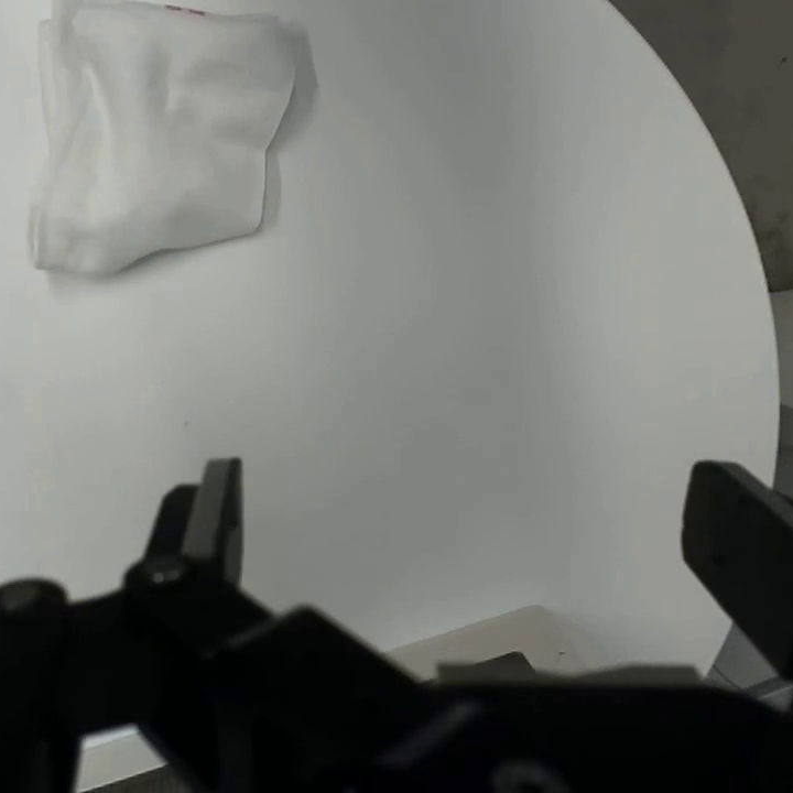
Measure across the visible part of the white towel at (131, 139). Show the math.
Actual span ≈ 13.5 cm
Edge pixels: (49, 135), (266, 146)
Span in pixels = sqrt((266 - 49)^2 + (146 - 135)^2) = 217 px
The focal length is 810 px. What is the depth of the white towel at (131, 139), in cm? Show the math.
Distance from the camera = focal length * actual span / span in pixels = 810 * 13.5 / 217 = 50.4 cm
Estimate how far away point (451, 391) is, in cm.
58.7
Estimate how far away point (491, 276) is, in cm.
56.7
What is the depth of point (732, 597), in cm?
14.4
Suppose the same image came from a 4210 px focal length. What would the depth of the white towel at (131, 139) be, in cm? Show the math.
Distance from the camera = focal length * actual span / span in pixels = 4210 * 13.5 / 217 = 261.9 cm
